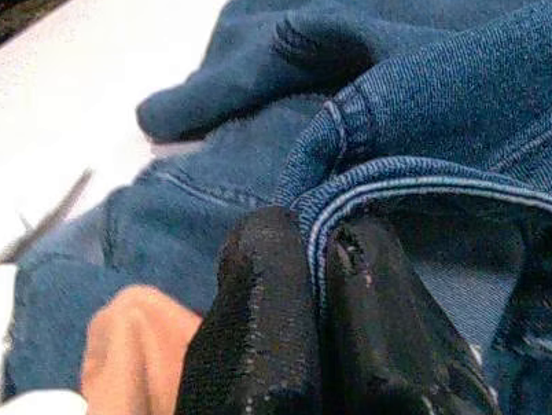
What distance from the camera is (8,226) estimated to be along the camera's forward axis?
28.5cm

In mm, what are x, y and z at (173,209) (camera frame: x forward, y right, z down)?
(208, -38, 1)

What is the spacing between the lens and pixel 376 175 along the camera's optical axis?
0.09 m

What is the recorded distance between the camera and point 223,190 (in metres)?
0.21

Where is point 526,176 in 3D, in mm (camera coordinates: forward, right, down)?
(129, 58, -7)

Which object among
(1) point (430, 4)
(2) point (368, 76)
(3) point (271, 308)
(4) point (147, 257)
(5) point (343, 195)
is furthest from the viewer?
(1) point (430, 4)

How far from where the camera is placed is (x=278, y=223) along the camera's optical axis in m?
0.08

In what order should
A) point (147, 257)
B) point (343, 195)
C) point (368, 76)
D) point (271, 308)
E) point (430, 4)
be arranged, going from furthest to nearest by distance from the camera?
point (430, 4) > point (147, 257) > point (368, 76) > point (343, 195) > point (271, 308)

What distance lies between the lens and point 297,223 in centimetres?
8.3

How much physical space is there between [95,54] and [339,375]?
46.2cm

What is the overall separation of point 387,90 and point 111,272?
127mm

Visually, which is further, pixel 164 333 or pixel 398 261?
pixel 164 333

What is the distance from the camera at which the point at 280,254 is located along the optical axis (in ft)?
0.24

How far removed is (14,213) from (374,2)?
0.728 ft

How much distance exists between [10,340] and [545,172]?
0.18m

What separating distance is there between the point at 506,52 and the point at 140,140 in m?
0.25

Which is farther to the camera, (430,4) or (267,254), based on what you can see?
(430,4)

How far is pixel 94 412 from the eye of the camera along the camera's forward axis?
5.21 inches

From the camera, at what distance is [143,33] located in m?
0.47

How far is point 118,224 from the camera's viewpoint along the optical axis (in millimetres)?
215

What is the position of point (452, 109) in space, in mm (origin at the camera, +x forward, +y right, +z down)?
(125, 40, -22)

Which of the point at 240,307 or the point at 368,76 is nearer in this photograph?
the point at 240,307
